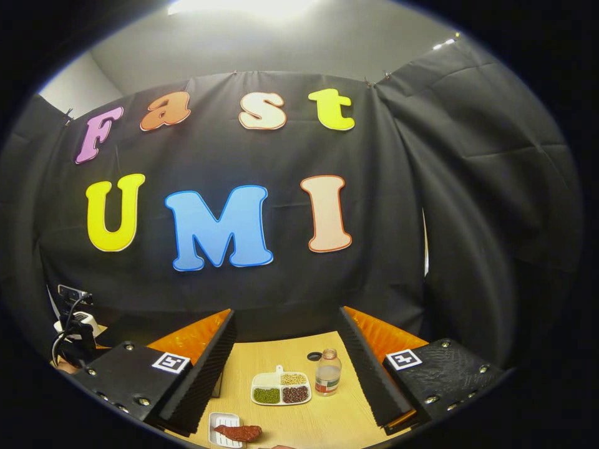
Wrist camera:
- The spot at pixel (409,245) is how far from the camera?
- 705 millimetres
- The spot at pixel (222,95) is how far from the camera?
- 634 millimetres
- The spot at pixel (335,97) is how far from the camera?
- 750 millimetres
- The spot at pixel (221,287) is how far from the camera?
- 610 millimetres
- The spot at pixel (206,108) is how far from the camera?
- 614 millimetres
